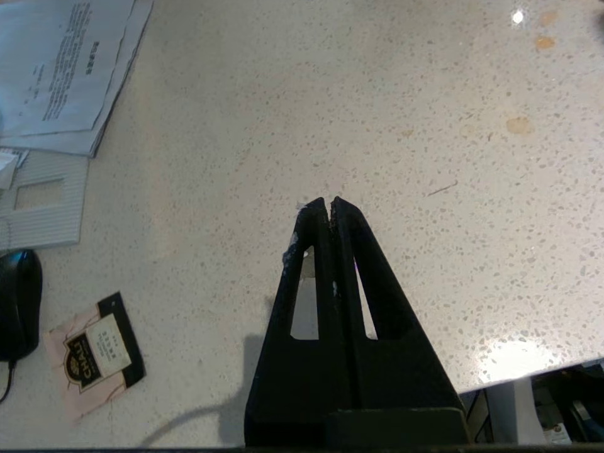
**More than 1 m between the camera and the surface at x=190, y=129? Reply YES or NO.**
NO

**Is the surface at x=354, y=24 at a shallower depth than the surface at x=483, y=322? Reply YES or NO.**
NO

**From where the camera stands, is the surface at x=111, y=206 or the surface at x=201, y=358 closer?**
the surface at x=201, y=358

**Camera distance of the surface at x=237, y=323?**
0.355 m

**The surface at x=154, y=297 is how far from the camera?**
0.387 m

